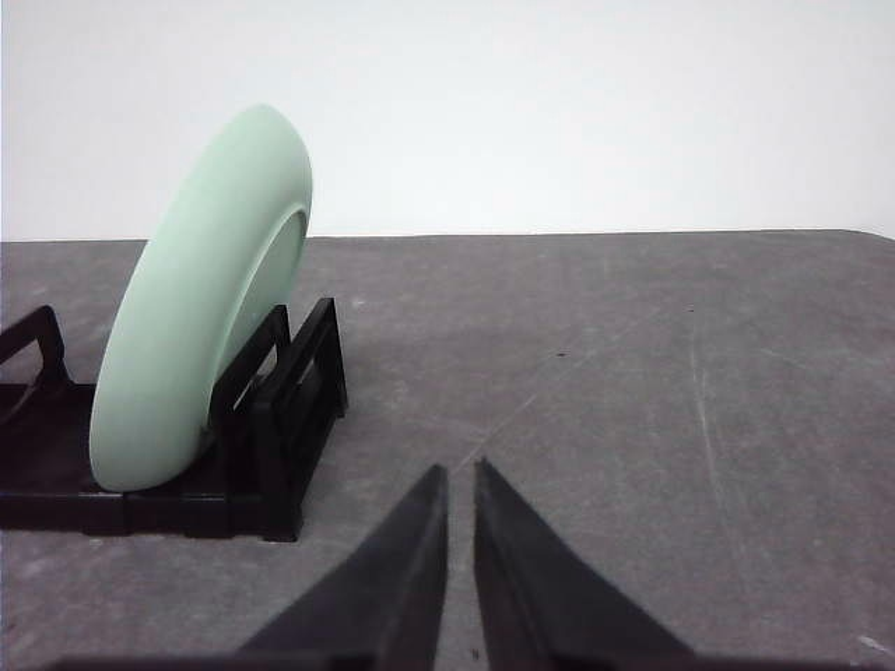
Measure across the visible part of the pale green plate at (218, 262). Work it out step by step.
Real size ≈ 17.6 cm
Opposite edges: (98, 481), (295, 131)
Size in pixels = sqrt((295 - 98)^2 + (481 - 131)^2) = 402 px
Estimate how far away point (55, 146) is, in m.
0.70
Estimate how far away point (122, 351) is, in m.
0.23
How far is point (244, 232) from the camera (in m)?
0.25
